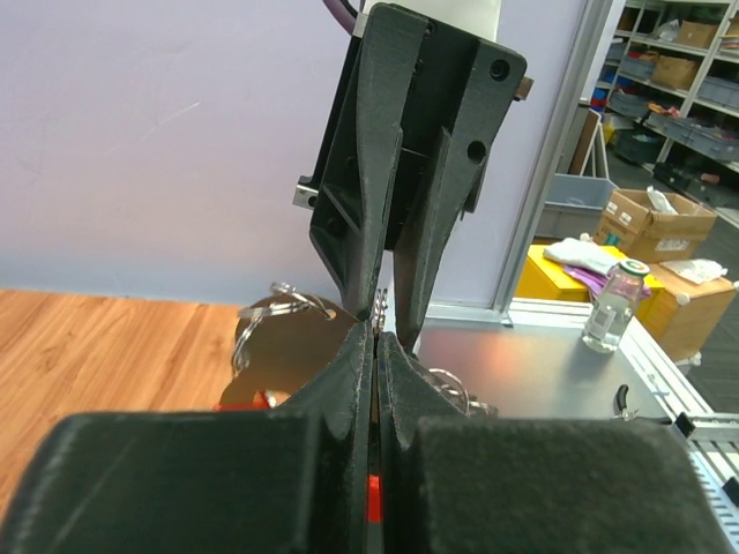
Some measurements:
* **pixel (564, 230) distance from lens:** 224 cm
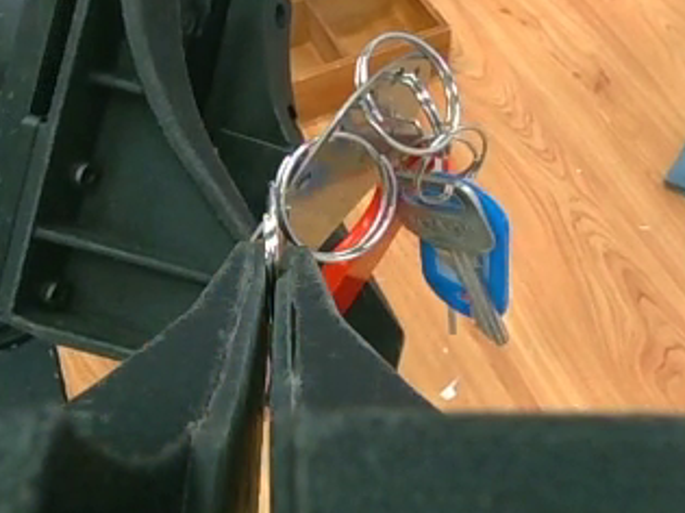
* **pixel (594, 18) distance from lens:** 74 cm
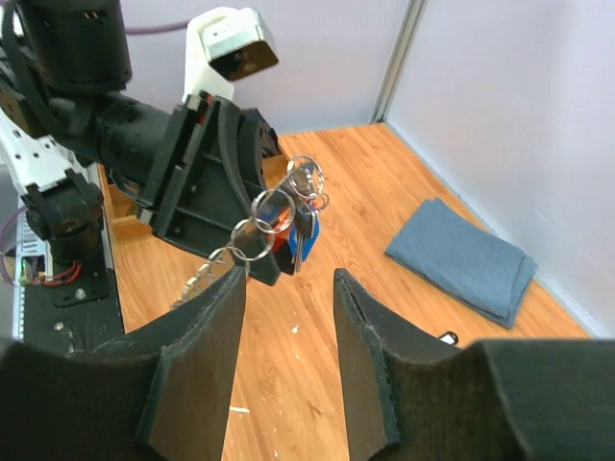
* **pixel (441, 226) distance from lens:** 75 cm
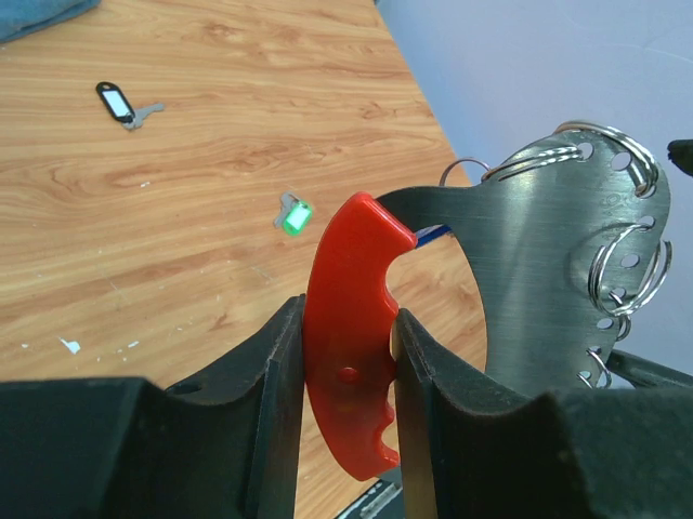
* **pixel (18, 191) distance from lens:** 33 cm
